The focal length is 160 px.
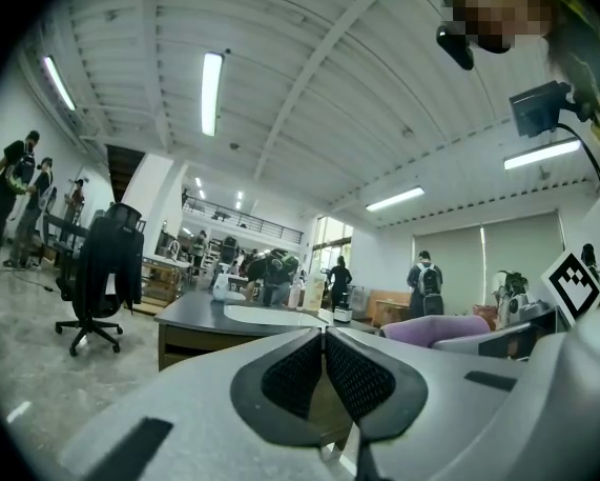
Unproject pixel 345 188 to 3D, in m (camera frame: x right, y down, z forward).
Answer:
(0.920, -1.081, 3.145)

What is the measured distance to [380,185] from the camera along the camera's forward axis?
2.666 metres

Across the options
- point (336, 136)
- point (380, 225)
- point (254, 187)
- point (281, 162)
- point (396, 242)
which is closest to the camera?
point (336, 136)

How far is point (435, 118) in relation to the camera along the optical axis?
1.196m

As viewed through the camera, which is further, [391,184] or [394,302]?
[394,302]

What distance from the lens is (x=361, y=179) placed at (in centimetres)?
273.1

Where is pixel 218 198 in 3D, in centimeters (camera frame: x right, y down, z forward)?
(-257.3, -132.2, 473.0)

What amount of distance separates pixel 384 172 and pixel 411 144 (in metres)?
0.709

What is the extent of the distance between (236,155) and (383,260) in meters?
4.392

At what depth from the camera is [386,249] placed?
414.5 centimetres

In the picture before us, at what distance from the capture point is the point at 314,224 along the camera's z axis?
219.04 inches

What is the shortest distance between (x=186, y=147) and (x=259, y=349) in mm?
3856

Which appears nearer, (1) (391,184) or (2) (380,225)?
(1) (391,184)

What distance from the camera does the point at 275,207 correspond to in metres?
5.195

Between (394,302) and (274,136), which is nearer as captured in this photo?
(274,136)

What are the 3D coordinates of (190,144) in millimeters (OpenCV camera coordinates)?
(-2136, -1844, 2571)

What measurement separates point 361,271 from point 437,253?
228.4 centimetres

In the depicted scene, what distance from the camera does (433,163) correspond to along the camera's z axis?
1777mm

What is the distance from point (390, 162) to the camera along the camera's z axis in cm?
212.8

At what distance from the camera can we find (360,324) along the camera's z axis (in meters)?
0.664

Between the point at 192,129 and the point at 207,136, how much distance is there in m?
0.286

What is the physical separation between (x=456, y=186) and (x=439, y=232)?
4.401ft

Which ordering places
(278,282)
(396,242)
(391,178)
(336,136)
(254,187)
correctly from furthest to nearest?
(396,242), (254,187), (391,178), (336,136), (278,282)
